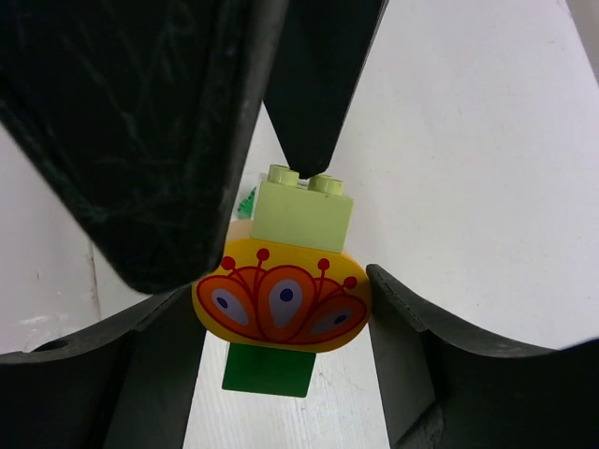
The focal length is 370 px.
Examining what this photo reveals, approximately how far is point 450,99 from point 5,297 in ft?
1.643

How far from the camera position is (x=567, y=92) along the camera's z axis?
526mm

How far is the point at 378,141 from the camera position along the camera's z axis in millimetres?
414

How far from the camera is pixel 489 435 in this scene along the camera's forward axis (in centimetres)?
5.8

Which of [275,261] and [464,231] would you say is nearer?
[275,261]

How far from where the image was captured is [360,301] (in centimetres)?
13.0

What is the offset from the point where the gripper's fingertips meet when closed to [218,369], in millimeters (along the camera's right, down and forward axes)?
(-66, 103, 168)

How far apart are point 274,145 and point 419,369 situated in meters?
0.324

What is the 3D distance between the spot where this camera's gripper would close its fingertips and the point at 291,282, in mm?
25

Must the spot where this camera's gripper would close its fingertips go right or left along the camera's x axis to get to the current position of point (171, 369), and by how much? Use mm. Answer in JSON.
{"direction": "left", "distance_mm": 31}

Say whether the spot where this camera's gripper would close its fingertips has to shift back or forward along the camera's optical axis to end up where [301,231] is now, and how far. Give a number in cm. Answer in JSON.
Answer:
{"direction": "back", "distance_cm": 2.7}

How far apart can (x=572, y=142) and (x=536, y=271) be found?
0.206 meters

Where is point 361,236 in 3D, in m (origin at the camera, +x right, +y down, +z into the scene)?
(0.062, 0.009, 0.383)

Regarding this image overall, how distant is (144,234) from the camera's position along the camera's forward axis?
0.046 meters

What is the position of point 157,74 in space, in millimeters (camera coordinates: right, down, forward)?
(-15, -16, 38)

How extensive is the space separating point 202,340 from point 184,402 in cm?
2.5

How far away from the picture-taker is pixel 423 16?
1.574 ft

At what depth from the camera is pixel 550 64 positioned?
0.530 meters

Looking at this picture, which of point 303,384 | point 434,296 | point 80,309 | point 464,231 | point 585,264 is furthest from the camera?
point 585,264

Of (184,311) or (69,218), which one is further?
(69,218)

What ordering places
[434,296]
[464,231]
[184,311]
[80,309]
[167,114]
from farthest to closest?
[464,231] > [434,296] > [80,309] > [184,311] > [167,114]

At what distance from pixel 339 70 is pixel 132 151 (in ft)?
0.326

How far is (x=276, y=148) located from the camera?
378 mm

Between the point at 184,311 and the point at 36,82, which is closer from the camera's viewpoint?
the point at 36,82

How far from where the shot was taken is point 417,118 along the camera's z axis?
1.437 feet

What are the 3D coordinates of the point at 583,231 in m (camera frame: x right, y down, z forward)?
(0.365, 0.006, 0.473)

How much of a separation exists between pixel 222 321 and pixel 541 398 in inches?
3.86
